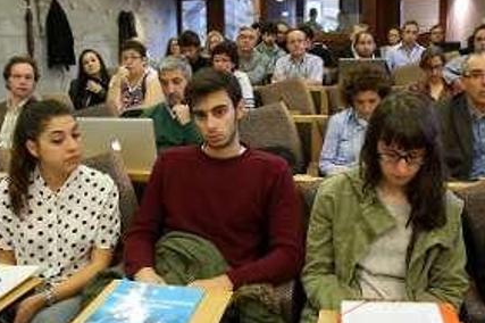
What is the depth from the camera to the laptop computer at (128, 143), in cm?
232.6
